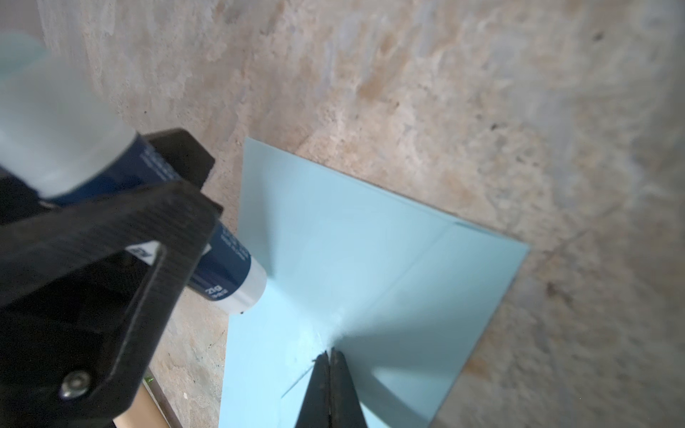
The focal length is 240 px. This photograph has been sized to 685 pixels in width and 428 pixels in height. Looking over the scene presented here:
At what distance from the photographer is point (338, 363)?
0.084m

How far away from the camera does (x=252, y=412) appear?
5.79 inches

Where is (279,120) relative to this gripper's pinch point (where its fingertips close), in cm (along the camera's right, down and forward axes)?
(-1.9, -9.2, 0.2)

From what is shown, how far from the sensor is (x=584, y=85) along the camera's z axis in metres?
0.047

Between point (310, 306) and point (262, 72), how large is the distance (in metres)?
0.093

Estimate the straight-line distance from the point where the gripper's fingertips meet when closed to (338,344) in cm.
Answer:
1.0

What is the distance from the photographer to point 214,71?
4.60 inches

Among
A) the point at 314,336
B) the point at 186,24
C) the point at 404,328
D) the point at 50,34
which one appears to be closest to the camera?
the point at 404,328

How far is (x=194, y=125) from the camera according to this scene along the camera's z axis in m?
0.137

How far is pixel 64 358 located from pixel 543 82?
0.138 m

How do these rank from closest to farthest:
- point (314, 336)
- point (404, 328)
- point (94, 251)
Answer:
point (94, 251) → point (404, 328) → point (314, 336)

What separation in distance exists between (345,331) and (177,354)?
20.2cm

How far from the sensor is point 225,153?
12.3 cm

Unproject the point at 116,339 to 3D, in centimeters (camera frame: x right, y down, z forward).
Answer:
(-6.8, 3.2, 7.7)

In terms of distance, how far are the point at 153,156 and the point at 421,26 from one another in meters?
0.078

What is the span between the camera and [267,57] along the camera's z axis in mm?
95

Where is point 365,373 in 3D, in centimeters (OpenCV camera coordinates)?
(1.3, 4.9, 8.9)

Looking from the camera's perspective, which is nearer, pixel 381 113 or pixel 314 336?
pixel 381 113

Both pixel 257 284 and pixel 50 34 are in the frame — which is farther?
pixel 50 34

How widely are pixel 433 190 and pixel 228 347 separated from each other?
0.150 metres

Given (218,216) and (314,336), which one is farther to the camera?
(314,336)

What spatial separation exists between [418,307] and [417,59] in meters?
0.065

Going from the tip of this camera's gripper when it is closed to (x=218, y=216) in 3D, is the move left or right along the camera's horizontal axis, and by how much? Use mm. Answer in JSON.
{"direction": "left", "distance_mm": 31}

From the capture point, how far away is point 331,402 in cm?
6.9

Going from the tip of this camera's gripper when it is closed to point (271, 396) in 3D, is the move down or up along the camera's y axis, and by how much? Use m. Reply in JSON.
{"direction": "down", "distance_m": 0.034}

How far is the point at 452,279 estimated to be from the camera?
67 mm

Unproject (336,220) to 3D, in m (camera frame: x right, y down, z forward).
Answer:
(0.002, -0.003, 0.087)
